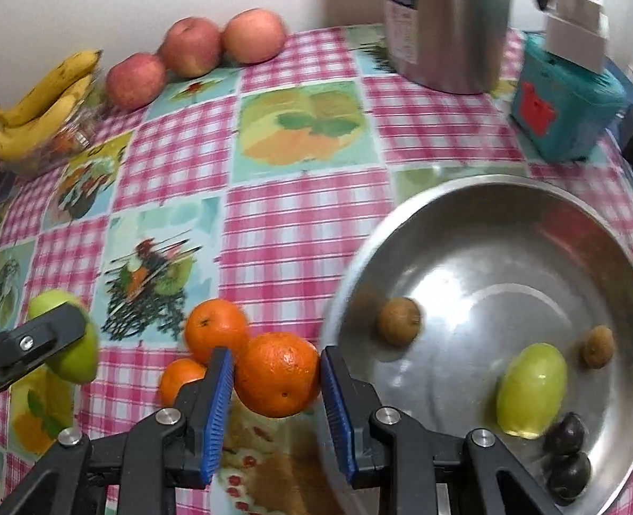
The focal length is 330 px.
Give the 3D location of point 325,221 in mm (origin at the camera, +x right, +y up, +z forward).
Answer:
(7, 24, 223)

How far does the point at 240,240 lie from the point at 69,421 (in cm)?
20.9

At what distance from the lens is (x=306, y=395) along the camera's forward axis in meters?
0.12

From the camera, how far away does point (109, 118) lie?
350mm

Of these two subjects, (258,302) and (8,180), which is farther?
(8,180)

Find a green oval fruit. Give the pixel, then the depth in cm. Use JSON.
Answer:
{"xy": [532, 390], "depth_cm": 12.5}

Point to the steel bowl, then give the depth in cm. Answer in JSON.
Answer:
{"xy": [476, 225], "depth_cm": 19.3}

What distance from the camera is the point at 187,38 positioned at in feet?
0.96

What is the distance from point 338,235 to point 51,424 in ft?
0.94

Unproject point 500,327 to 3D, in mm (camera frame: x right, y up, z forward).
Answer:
(116, -41, 176)

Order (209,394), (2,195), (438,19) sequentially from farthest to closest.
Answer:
(2,195) → (438,19) → (209,394)

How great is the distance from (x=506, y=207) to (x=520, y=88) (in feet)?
0.41

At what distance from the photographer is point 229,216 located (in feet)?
0.78

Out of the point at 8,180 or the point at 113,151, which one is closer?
the point at 113,151

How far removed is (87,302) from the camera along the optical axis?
0.23 metres

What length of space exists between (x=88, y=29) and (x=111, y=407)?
1.535ft

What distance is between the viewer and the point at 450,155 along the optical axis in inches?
9.13

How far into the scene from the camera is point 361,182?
0.23m

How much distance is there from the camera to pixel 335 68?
301mm
